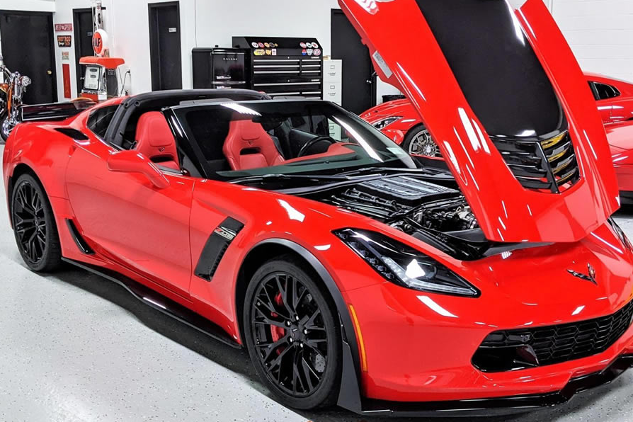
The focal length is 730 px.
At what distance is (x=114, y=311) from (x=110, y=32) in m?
8.63

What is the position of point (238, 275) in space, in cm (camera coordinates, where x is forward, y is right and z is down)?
(275, -29, 24)

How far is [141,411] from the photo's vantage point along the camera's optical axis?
2.67 metres

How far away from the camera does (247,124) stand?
3.46m

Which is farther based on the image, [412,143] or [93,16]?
[93,16]

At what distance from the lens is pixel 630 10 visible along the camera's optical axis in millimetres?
9913

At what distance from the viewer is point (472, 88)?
2.80 m

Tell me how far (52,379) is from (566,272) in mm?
2036

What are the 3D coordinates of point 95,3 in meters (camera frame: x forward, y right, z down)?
(11.66, -3.51, -3.29)

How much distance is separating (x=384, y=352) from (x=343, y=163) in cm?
136

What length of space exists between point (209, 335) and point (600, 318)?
1.56m

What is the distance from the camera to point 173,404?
2.73 metres

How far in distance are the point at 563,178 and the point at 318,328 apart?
1129 mm

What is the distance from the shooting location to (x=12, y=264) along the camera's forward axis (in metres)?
4.60

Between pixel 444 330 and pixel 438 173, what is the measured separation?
4.38 feet

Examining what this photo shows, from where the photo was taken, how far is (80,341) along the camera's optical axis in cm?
336

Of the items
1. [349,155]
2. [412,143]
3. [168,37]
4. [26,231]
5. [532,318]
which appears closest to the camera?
[532,318]

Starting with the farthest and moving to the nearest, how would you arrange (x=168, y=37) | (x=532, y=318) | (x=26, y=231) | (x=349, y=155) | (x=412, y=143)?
(x=168, y=37) > (x=412, y=143) > (x=26, y=231) > (x=349, y=155) > (x=532, y=318)

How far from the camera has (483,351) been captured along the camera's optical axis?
2.30 metres

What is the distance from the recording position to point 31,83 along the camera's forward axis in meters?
12.6

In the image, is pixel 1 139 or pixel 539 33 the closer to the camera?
pixel 539 33

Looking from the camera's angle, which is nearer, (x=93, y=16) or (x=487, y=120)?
(x=487, y=120)

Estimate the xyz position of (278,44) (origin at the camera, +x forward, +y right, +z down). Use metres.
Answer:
(10.48, -0.54, -2.40)
